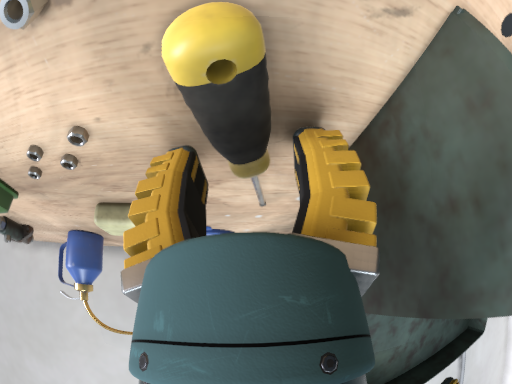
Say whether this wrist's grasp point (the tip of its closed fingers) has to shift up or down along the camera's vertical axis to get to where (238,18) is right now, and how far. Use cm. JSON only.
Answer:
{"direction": "up", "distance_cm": 3.6}

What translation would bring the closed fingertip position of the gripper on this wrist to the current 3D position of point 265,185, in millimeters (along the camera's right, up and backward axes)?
(14, -5, -94)

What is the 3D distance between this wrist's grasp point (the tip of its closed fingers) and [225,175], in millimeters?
70

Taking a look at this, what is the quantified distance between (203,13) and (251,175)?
0.10 m

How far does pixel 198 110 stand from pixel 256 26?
34mm

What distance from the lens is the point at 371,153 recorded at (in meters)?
0.13

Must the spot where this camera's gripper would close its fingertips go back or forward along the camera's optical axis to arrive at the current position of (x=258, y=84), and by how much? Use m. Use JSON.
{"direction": "back", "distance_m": 0.050}

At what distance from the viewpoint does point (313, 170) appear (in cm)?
8.6

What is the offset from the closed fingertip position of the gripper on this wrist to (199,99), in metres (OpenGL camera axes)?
(-0.013, 0.018, 0.052)

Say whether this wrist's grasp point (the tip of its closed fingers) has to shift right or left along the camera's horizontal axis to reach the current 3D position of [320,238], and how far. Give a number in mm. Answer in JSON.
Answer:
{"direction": "right", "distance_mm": 23}

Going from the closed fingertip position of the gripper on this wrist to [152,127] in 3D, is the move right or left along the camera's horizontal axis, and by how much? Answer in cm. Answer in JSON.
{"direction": "left", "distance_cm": 5.6}

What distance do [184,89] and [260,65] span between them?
0.080ft

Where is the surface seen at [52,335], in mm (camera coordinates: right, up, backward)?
(-548, -386, -330)

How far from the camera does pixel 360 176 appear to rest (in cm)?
7.8

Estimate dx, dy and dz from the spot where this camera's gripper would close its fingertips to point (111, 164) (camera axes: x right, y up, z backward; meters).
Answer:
(-0.106, 0.010, -0.028)

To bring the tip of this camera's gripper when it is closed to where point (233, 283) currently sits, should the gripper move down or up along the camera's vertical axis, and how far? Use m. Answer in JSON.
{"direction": "down", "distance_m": 0.028}

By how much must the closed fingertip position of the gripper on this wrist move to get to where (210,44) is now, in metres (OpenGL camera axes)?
(-0.007, 0.026, 0.070)

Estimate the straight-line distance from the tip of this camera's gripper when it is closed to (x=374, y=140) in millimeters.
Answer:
83

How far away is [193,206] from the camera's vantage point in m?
0.10

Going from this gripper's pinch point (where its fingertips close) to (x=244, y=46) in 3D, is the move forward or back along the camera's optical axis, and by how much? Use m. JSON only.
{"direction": "back", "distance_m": 0.067}
